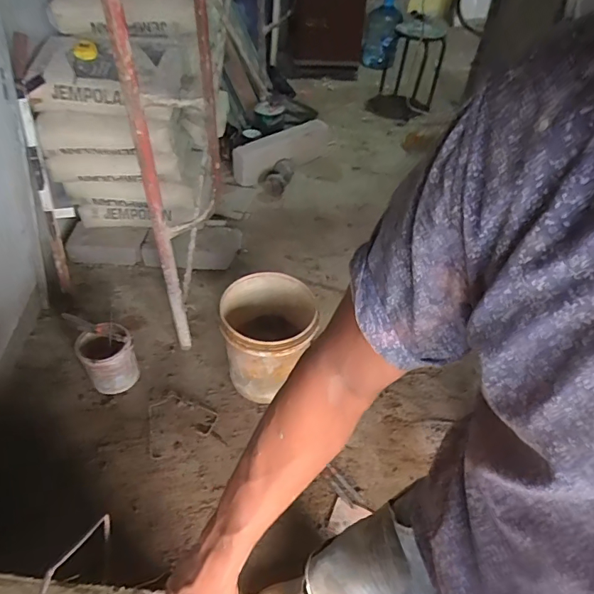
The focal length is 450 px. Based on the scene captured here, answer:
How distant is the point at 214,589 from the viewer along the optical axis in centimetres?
43.9

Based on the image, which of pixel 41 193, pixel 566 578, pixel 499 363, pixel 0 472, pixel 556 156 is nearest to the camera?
pixel 556 156

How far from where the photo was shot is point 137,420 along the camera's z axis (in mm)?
1473

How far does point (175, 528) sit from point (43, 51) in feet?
5.722

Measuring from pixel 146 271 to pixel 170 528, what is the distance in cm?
116.0

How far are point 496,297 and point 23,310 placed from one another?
1857 mm

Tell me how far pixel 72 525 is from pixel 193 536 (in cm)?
35.3

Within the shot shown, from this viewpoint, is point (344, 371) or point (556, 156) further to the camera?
point (344, 371)

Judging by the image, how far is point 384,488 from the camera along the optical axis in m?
1.355

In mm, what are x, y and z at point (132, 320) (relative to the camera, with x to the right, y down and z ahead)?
(-680, 98, 1798)

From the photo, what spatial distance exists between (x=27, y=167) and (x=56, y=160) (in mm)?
162

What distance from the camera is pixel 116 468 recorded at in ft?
4.462

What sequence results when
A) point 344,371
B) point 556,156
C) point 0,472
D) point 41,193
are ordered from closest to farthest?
point 556,156, point 344,371, point 0,472, point 41,193

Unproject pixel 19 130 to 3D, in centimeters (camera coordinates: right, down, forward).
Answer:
(-100.5, -59.9, 159.8)

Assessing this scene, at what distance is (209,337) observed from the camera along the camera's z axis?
177.4 cm

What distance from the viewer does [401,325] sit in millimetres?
322

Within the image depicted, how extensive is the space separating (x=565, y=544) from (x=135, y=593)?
0.515 m

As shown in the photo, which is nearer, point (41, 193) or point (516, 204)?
point (516, 204)

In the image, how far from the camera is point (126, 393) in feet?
5.056

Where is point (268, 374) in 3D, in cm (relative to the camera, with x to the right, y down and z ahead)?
(-9.4, 24.9, 141.4)

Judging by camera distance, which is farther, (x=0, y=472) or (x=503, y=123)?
(x=0, y=472)

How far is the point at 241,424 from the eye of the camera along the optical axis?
1.473 metres

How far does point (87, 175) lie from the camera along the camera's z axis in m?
1.835
